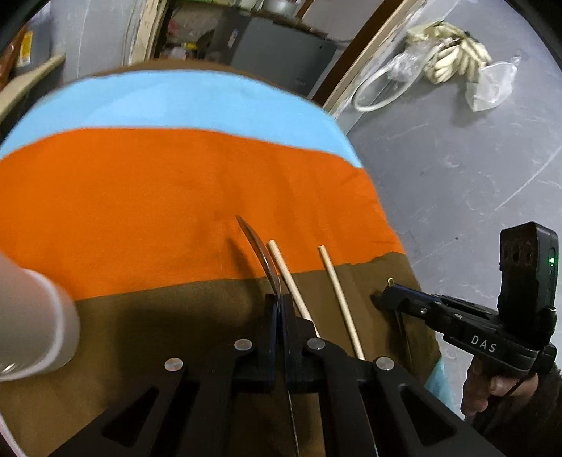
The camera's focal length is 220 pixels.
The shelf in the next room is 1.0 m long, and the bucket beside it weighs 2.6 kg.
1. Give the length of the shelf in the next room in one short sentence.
The shelf in the next room is 1.0 m long.
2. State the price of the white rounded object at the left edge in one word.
Unknown
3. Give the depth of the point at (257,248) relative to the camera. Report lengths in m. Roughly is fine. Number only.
0.14
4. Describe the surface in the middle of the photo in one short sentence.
It is a rounded tabletop with bands of light blue, orange and brown.
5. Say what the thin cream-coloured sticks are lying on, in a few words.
On the table
